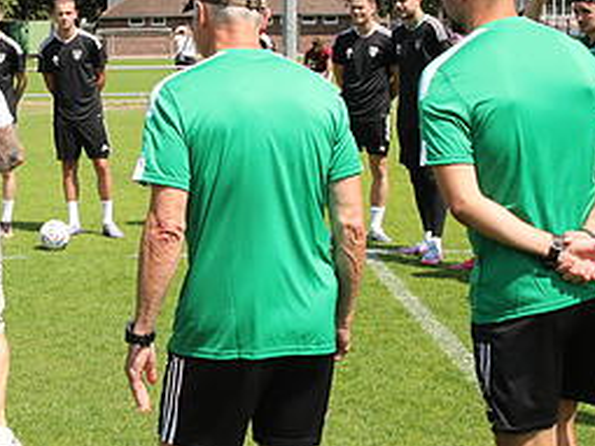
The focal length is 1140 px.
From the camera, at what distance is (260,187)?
3.44 meters

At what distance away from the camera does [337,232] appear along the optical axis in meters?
3.70

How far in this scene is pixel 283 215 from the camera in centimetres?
348

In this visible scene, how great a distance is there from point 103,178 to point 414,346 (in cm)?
486

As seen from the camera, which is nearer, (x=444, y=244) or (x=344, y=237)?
(x=344, y=237)

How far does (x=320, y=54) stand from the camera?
21314 millimetres

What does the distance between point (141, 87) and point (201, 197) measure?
34758mm

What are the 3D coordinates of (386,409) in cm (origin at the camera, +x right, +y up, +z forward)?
(46, -101, 644)

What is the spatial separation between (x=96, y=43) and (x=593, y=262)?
27.8ft

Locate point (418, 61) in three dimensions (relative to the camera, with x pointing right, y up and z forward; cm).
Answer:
(100, 135, 970)

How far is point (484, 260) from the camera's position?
3757 millimetres

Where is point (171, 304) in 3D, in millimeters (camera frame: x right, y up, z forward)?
(-974, -626, 8762)

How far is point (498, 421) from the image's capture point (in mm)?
3773

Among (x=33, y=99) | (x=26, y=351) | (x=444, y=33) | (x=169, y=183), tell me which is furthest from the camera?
(x=33, y=99)

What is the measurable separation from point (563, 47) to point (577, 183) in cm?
43

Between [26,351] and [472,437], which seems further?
[26,351]

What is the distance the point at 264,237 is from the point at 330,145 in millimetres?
353

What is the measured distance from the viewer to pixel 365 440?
5958mm

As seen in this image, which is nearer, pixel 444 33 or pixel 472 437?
pixel 472 437

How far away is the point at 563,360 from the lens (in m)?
3.86

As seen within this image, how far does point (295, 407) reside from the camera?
11.8ft

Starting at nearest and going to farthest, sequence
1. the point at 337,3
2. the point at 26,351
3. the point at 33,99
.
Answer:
the point at 26,351 → the point at 33,99 → the point at 337,3

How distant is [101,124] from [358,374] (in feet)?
17.5
